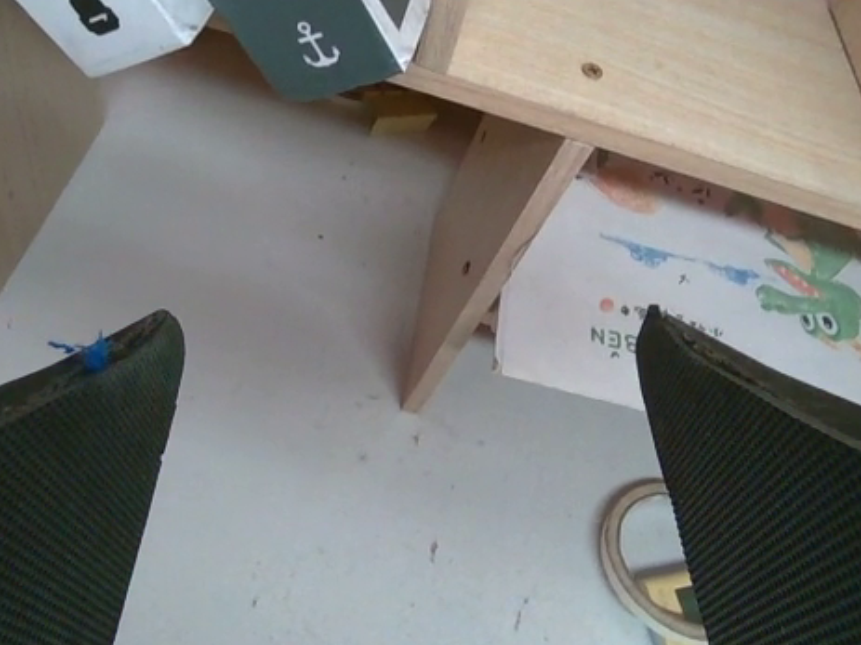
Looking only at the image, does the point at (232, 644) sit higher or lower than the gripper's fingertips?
lower
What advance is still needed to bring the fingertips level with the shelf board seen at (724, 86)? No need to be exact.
~14 cm
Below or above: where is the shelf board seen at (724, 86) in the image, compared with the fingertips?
above
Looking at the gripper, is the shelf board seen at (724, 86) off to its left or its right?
right
